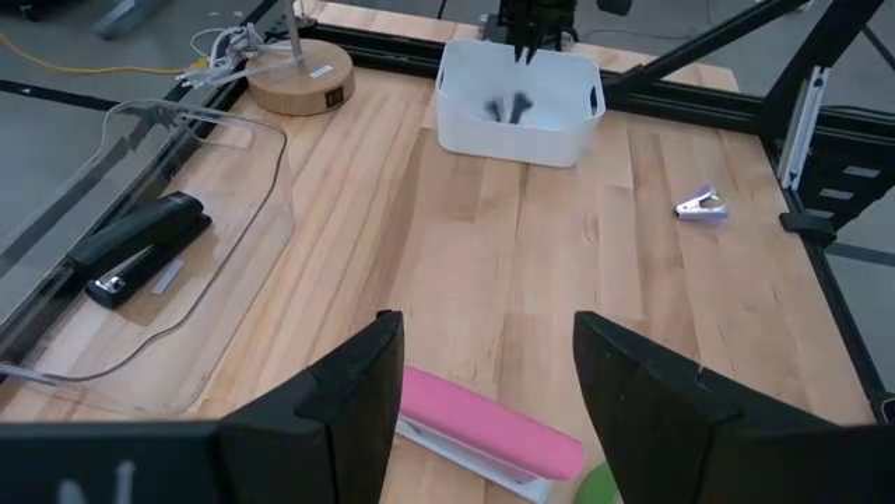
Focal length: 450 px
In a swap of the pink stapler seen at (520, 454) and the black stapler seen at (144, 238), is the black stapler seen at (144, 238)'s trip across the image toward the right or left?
right
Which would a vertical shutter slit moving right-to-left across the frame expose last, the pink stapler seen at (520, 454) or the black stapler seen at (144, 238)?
the black stapler
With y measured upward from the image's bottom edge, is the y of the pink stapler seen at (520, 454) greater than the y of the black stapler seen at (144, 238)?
no
